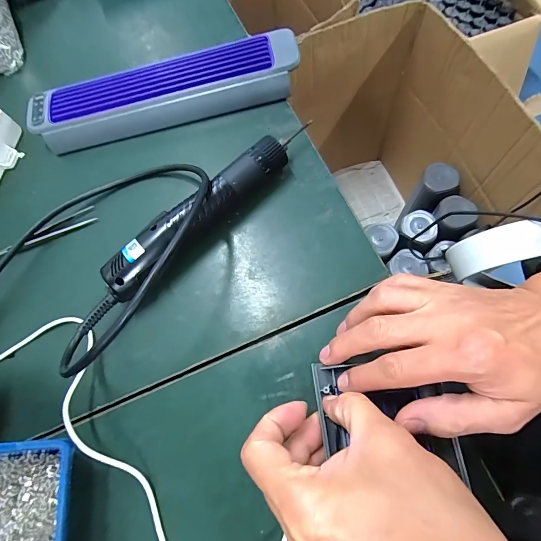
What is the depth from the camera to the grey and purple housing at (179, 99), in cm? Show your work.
Edges: (29, 130), (299, 58)
Real span parallel to the image plane ≈ 30.4 cm
Span in pixels = sqrt((299 - 29)^2 + (130 - 58)^2) = 279 px
Focal length ≈ 330 px
Depth = focal length * real span / span in pixels = 330 * 30.4 / 279 = 36.0 cm
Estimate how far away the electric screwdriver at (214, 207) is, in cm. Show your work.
Edges: (110, 292), (306, 124)
Real span parallel to the image plane ≈ 23.6 cm
Span in pixels = sqrt((306 - 110)^2 + (292 - 124)^2) = 258 px
Depth = focal length * real span / span in pixels = 330 * 23.6 / 258 = 30.2 cm
